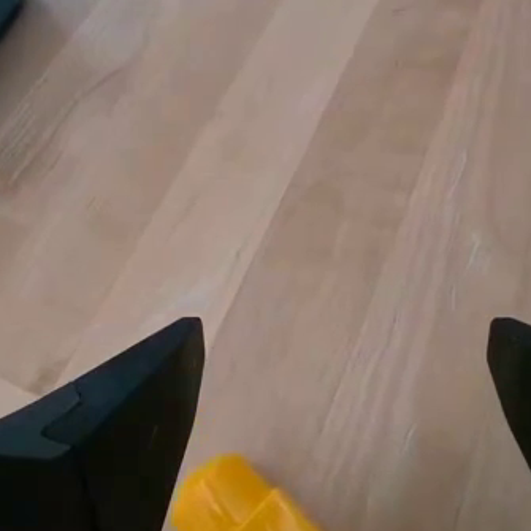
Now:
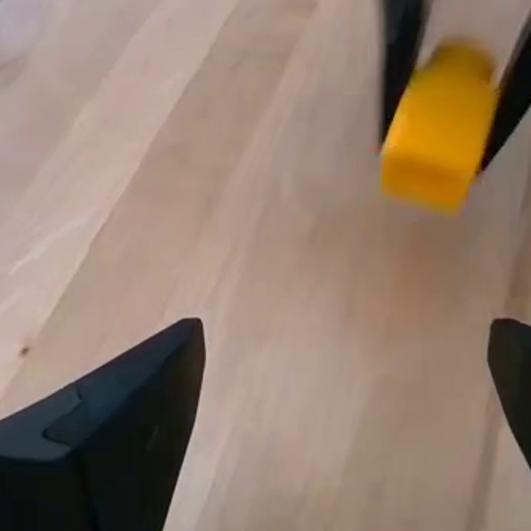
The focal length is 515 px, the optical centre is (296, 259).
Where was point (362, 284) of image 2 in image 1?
out of view
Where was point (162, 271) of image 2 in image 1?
[316, 363]
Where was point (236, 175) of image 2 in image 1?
[404, 227]
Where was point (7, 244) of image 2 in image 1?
[118, 317]
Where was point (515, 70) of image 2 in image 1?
moved
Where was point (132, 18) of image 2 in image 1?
[254, 16]
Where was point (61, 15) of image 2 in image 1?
[168, 14]
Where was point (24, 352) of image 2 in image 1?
hidden
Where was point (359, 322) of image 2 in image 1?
out of view
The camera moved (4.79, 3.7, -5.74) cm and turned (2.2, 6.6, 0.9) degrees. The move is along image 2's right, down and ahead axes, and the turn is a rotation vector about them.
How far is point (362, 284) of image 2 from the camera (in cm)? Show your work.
Same point in image 1: out of view, so can't triangulate
Depth by eye ~ 22.9 cm
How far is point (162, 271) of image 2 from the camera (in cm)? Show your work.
Same point in image 1: (316, 363)
Lens distortion: small
Without the rotation = (316, 363) rotated by (-2.2, -6.6, -0.9) degrees = (258, 384)
Parallax in y = 384 - 271 = 113 px
Pixels from centre = 384 - 259 = 125 px
Depth = (focal length * move down - pixels from centre * move ahead) / parallax = (515 * 3.7 - 125 * (-5.74)) / 113 = (1905.5 - (-717.5)) / 113 = 2623 / 113 = 23.2 cm
